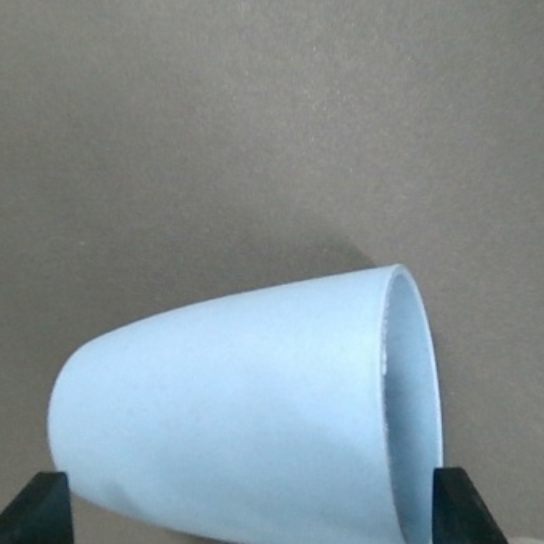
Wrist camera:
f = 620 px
To line the gripper up with the light-blue cup at (240, 421), it should move 0.002 m to the left and 0.028 m up.
